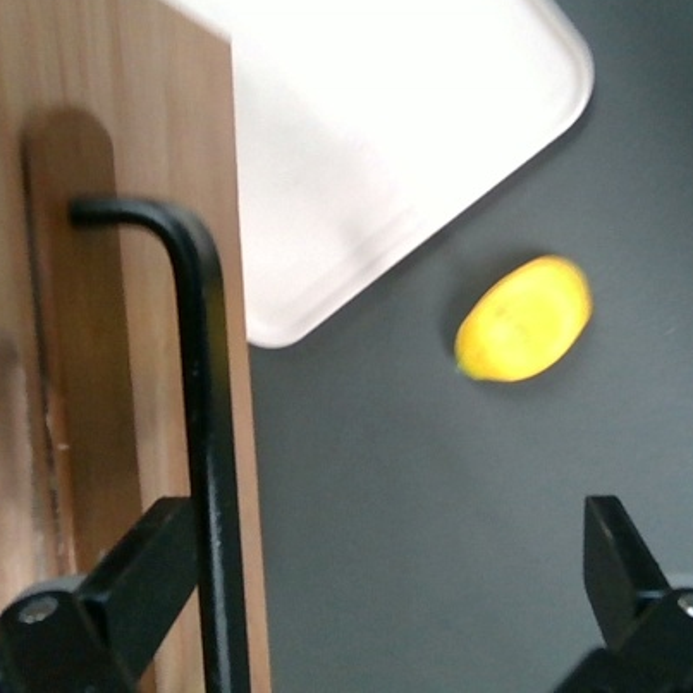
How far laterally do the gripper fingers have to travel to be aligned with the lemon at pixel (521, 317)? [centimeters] 6.2 cm right
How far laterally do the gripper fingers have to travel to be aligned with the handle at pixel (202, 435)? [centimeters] 4.2 cm left
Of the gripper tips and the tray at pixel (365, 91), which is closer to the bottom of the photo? the gripper tips
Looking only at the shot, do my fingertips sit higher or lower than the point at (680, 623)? higher
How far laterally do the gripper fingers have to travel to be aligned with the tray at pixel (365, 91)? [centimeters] 2.8 cm left
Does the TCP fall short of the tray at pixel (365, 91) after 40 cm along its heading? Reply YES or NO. NO
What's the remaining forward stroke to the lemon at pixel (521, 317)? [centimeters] 21.5 cm
